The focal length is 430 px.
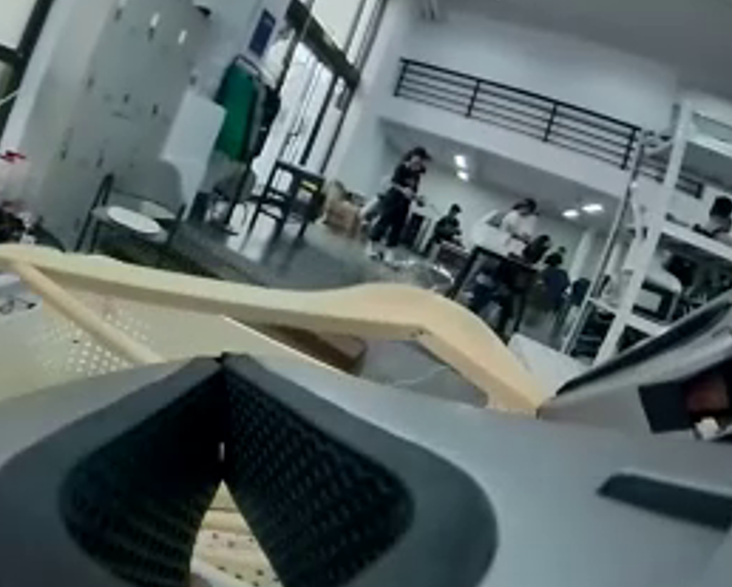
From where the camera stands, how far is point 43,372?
0.33 m

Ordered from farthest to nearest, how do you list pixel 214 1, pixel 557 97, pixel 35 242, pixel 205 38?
1. pixel 557 97
2. pixel 214 1
3. pixel 205 38
4. pixel 35 242

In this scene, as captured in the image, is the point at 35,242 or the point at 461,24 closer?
the point at 35,242

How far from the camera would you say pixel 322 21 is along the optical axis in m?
3.96

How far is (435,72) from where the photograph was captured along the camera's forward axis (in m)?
4.62

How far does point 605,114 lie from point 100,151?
4.85 meters

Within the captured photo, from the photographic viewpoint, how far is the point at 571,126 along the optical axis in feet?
14.51

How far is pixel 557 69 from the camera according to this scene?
4.34m

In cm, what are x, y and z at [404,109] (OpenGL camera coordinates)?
(52.2, 205.1, -473.0)

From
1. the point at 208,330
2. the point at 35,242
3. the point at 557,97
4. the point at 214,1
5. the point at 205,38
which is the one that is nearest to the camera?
the point at 208,330

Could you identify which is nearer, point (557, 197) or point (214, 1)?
point (214, 1)

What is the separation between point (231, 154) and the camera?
3.51m

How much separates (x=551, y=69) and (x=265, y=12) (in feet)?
10.43

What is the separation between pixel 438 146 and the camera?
497.7 centimetres

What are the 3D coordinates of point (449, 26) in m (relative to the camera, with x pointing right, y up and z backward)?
(1.159, 2.982, -4.506)

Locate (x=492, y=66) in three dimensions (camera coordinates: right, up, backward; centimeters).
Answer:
(153.8, 238.3, -445.6)

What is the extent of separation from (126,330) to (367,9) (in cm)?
503.8

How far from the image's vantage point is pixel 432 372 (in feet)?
9.91

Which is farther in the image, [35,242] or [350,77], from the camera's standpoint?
[350,77]

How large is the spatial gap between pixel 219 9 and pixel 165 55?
3.725ft

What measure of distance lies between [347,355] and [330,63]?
10.798ft

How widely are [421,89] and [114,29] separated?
3.66 m

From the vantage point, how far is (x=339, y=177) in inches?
199.09
